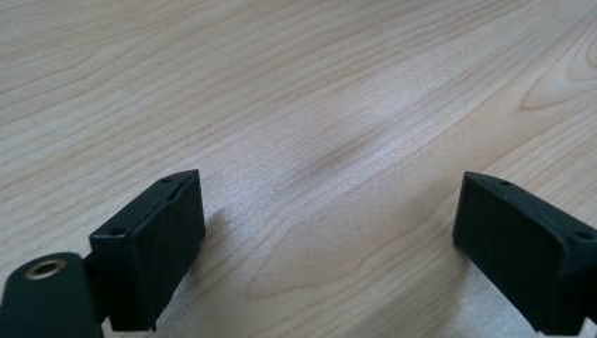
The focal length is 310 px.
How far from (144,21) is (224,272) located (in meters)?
0.130

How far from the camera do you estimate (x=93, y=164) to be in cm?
11.4

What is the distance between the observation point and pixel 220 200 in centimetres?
10.7

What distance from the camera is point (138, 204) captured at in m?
0.069

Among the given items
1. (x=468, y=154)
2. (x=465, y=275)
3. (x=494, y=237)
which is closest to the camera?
(x=494, y=237)

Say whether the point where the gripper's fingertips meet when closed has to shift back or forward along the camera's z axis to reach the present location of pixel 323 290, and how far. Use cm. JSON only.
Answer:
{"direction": "back", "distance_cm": 2.0}

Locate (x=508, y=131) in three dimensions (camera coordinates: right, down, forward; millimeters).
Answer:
(83, -15, 120)

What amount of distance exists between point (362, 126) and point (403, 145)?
0.017 metres

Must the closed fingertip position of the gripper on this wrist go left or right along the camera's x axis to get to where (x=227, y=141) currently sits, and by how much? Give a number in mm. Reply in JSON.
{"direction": "left", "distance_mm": 37}

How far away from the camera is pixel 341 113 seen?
0.125 metres

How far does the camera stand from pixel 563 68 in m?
0.136

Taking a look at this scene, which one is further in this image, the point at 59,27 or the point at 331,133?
the point at 59,27

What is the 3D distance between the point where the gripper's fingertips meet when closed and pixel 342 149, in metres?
0.017

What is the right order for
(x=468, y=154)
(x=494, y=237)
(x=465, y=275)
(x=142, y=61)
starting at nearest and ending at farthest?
(x=494, y=237) → (x=465, y=275) → (x=468, y=154) → (x=142, y=61)

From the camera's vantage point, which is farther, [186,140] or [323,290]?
[186,140]

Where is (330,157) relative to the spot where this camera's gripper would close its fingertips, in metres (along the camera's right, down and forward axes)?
(0.002, -0.012, 0.002)

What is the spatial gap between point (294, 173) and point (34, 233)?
0.090 m

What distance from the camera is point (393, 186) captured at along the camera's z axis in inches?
4.31

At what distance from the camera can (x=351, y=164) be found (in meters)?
0.114

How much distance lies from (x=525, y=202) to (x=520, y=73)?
9.3 centimetres

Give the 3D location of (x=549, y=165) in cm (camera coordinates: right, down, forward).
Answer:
(9.4, -0.1, 11.3)

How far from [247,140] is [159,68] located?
0.186ft

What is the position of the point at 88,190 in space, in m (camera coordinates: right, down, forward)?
(-0.076, 0.008, 0.109)

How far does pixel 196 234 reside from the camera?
92 mm

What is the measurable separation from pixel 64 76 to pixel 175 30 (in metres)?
0.053

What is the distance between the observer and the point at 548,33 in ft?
0.480

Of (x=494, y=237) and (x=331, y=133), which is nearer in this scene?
(x=494, y=237)
